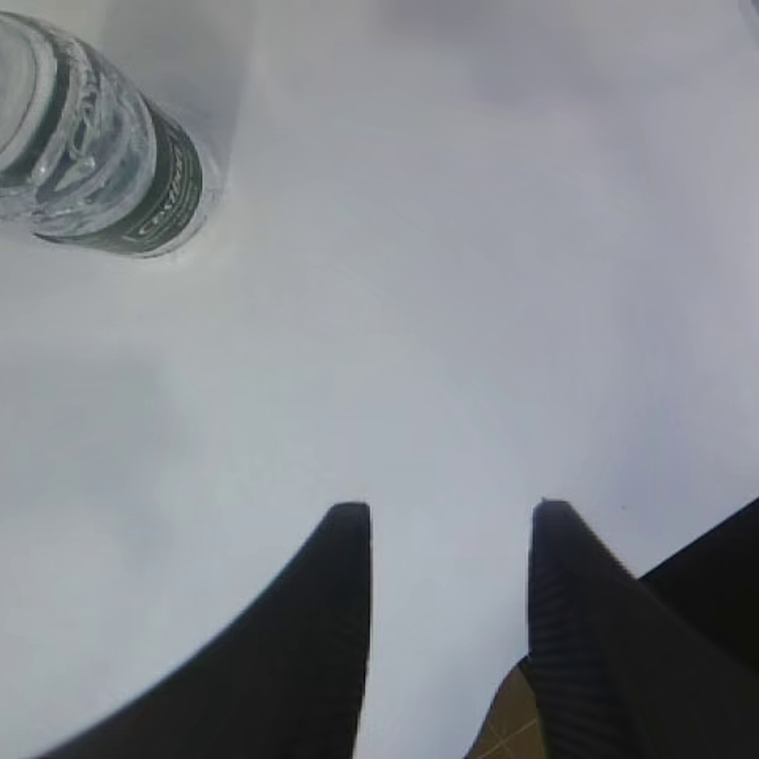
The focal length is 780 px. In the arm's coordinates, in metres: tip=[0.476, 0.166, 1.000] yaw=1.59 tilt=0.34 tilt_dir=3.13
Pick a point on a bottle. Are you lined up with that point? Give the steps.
Bottle: at (43, 135)
Spot straight below the gripper: (439, 408)
Gap right in the image: about -0.108 m
Gap up in the image: about 0.087 m
Image right, in the arm's axes = (cos(yaw), sin(yaw)) = (cos(1.59), sin(1.59)) = (-0.019, 1.000)
Image up, in the arm's axes = (-sin(yaw), cos(yaw)) = (-1.000, -0.019)
Move = gap right * image right + gap up * image up = -0.108 * (-0.019, 1.000) + 0.087 * (-1.000, -0.019) = (-0.085, -0.110) m
New position = tip + move = (0.476, 0.166) + (-0.085, -0.110) = (0.391, 0.056) m
Distance to move = sqrt((-0.085)^2 + (-0.110)^2) = 0.139 m
Lined up (within 0.02 m)? 0.139 >= 0.02, so no
